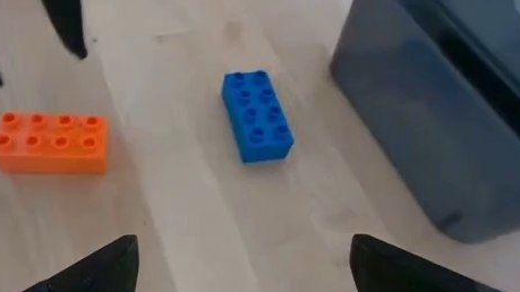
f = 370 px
fingertip distance (the blue block) (centimetres) = 15
